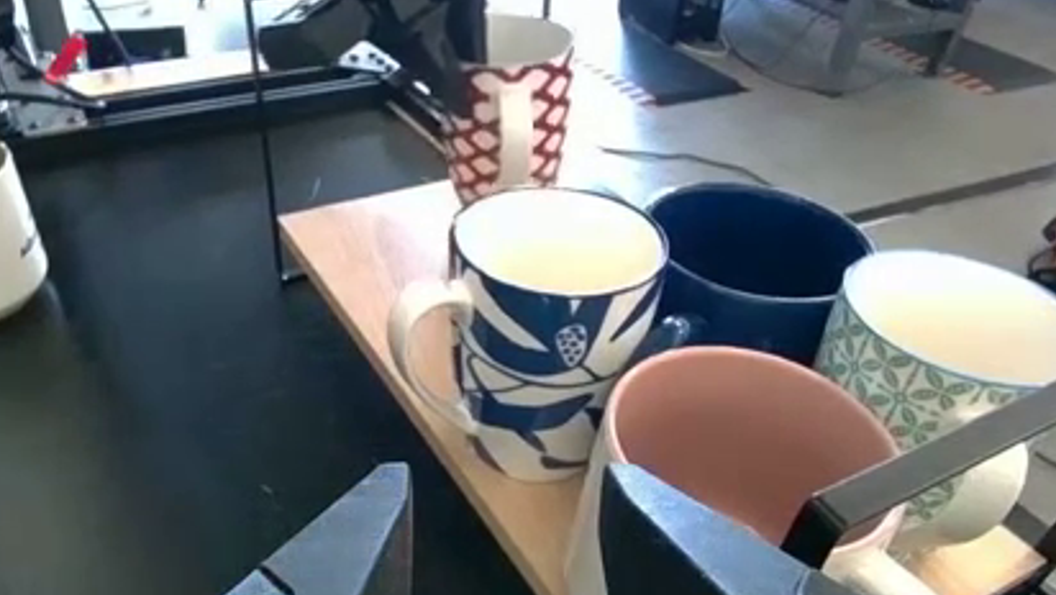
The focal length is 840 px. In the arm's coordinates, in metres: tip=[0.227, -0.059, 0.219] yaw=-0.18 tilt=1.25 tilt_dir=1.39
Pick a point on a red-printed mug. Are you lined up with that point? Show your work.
Red-printed mug: pixel (506, 121)
Going straight down, the gripper lands: below the image
Error right in the image ~ 0.025 m
Error up in the image ~ 0.367 m
Image right, in the arm's axes = (cos(yaw), sin(yaw)) = (cos(-0.18), sin(-0.18)) = (0.984, -0.179)
Image up, in the arm's axes = (-sin(yaw), cos(yaw)) = (0.179, 0.984)
Move = error right * image right + error up * image up = 0.025 * (0.984, -0.179) + 0.367 * (0.179, 0.984) = (0.090, 0.357) m
New position = tip + move = (0.227, -0.059) + (0.090, 0.357) = (0.317, 0.298) m
Length of the move = sqrt(0.090**2 + 0.357**2) = 0.368 m
Lined up (within 0.02 m)? 0.368 >= 0.02, so no
